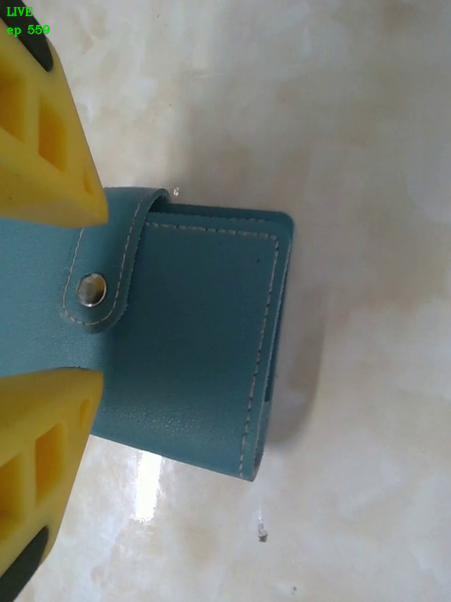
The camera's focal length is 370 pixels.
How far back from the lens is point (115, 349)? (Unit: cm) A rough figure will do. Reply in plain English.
10cm or so.
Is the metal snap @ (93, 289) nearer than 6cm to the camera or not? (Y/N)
N.
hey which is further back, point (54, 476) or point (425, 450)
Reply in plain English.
Point (425, 450).
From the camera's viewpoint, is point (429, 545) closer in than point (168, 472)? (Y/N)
Y.
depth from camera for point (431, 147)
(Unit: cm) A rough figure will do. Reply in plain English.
10cm or so.
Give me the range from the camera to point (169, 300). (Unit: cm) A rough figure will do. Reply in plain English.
Estimated at 10cm.
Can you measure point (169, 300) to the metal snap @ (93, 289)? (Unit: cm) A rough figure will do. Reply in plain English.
2cm
